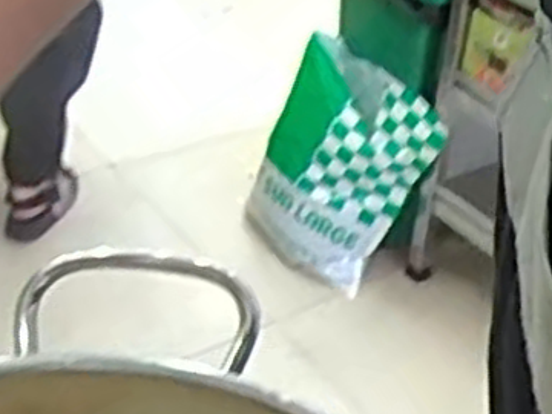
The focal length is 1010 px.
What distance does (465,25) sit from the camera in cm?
163.6

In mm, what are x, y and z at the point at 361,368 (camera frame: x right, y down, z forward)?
(148, 280, 1760)

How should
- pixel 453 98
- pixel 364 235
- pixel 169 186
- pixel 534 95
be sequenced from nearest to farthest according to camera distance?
pixel 534 95
pixel 453 98
pixel 364 235
pixel 169 186

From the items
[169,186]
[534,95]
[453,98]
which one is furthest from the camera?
[169,186]

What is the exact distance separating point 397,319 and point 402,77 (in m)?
0.442

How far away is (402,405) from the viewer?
1.709 m

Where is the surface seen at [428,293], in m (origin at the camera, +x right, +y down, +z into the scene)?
(0.287, 0.163, 1.902)

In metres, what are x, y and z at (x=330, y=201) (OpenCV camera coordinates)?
(0.100, -0.010, 1.862)

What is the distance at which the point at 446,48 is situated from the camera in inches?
66.15

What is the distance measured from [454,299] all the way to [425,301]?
55mm

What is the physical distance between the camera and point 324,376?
174.2cm

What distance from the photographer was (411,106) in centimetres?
177.0

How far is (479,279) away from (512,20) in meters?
0.553

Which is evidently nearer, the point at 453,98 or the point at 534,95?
the point at 534,95

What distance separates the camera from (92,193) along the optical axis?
203.9cm

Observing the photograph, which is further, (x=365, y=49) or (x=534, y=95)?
(x=365, y=49)

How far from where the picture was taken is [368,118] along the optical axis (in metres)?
1.830

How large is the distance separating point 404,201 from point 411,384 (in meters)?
0.331

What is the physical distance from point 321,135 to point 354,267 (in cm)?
25.6

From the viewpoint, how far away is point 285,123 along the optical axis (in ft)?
6.249

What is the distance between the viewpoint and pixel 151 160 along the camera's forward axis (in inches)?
88.50

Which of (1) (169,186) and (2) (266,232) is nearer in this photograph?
(2) (266,232)

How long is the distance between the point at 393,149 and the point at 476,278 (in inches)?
12.40
